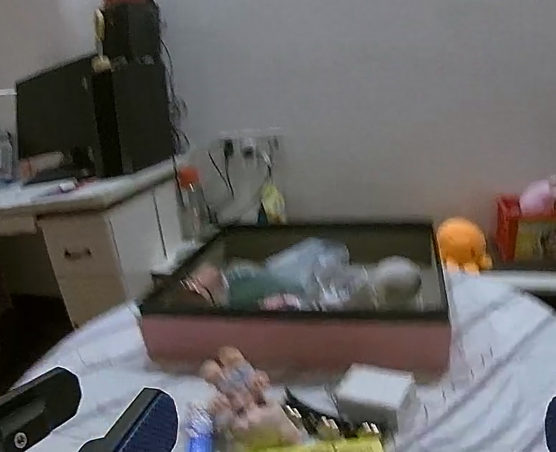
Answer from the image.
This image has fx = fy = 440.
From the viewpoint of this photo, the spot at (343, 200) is 1.49 m away.
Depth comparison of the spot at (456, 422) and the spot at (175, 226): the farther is the spot at (175, 226).
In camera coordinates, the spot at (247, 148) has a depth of 1.52 m.
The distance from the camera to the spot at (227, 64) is 1.47 m.
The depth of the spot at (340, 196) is 1.49 m.
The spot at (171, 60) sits 1.53 m from the camera.
